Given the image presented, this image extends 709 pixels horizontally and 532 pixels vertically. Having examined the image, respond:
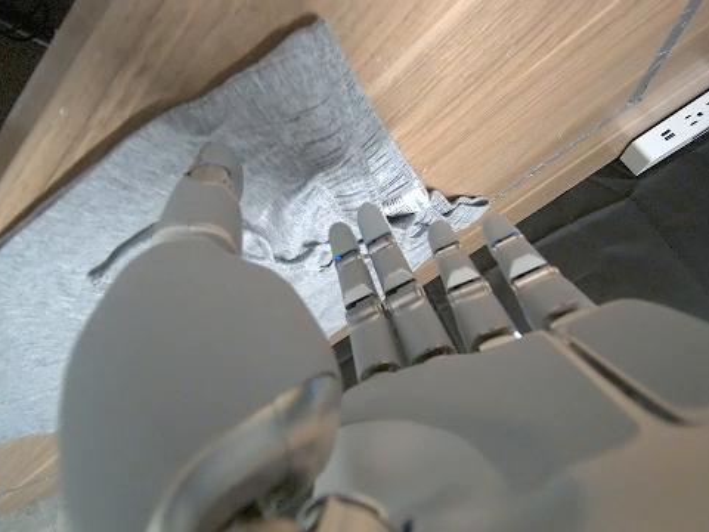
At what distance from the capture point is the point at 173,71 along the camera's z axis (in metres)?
0.131

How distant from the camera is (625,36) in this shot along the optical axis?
287 millimetres

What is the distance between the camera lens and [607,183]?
66.2 centimetres

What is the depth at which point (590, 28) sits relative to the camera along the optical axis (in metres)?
0.252

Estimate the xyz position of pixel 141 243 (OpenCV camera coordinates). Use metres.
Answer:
(-0.124, -0.012, 0.185)

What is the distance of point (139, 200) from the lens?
0.536 feet

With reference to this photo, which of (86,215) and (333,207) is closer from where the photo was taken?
(86,215)

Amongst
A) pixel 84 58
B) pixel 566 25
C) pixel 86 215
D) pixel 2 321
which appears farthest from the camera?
pixel 566 25

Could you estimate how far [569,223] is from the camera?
0.681 m

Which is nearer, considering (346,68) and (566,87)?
(346,68)

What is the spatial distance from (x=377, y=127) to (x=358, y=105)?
0.028 metres

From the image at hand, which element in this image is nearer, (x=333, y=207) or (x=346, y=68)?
(x=346, y=68)

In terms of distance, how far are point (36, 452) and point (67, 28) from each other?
0.551m

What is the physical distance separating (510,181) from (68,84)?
0.465 metres

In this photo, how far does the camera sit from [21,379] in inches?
9.63

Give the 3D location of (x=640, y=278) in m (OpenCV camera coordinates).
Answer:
(0.522, 0.023, 0.619)

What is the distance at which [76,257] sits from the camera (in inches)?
6.85

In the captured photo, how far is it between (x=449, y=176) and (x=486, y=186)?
10.8 cm

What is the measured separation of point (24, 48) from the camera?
1.078 metres

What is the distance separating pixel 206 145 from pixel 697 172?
823mm

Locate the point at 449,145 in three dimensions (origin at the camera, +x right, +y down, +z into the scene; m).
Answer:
(0.082, -0.095, 0.292)

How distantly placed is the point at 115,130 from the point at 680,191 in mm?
834

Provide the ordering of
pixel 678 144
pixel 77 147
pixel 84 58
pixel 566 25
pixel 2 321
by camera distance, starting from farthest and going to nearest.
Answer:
pixel 678 144
pixel 566 25
pixel 2 321
pixel 77 147
pixel 84 58
